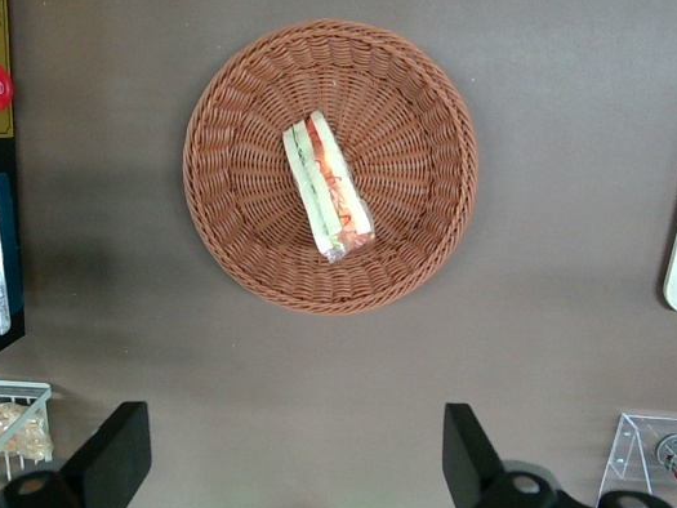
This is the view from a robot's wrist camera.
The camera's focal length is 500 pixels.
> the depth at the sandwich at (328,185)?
~458 millimetres
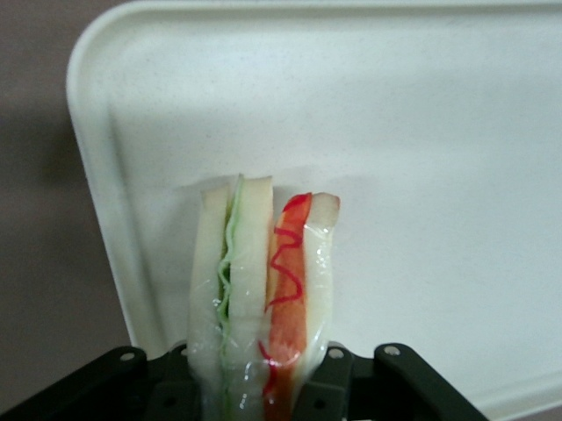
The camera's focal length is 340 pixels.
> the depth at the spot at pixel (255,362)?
~93 millimetres
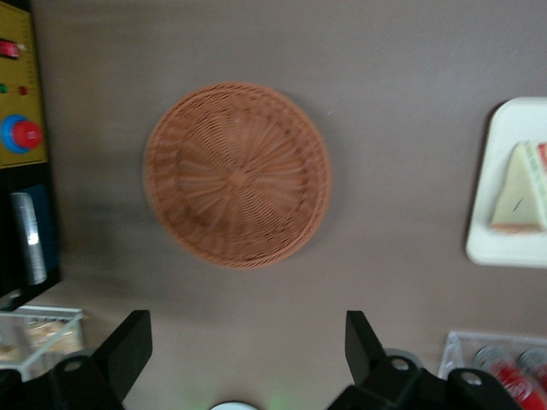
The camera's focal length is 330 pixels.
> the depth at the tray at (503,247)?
~549 millimetres
